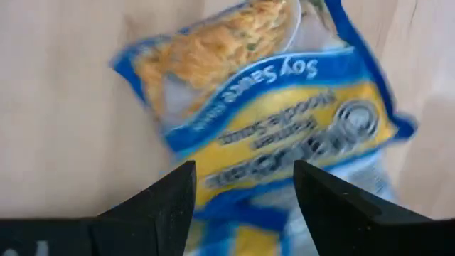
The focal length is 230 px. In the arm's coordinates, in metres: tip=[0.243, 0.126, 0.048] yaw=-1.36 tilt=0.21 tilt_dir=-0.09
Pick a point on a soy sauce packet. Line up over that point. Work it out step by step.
Soy sauce packet: pixel (266, 120)
Spot straight below the gripper: (244, 159)
Gap right in the picture ≈ 0.013 m
Gap up in the picture ≈ 0.021 m
Picture right, in the arm's axes = (cos(yaw), sin(yaw)) = (cos(-1.36), sin(-1.36)) = (0.209, -0.978)
Picture up, in the arm's axes = (-sin(yaw), cos(yaw)) = (0.978, 0.209)
Move = gap right × picture right + gap up × picture up = 0.013 × (0.209, -0.978) + 0.021 × (0.978, 0.209) = (0.023, -0.008) m
Target = tip + move = (0.243, 0.126) + (0.023, -0.008) = (0.266, 0.118) m
Length of the move = √(0.023² + (-0.008)²) = 0.024 m
Lined up already (within 0.02 m)? 0.024 ≥ 0.02, so no
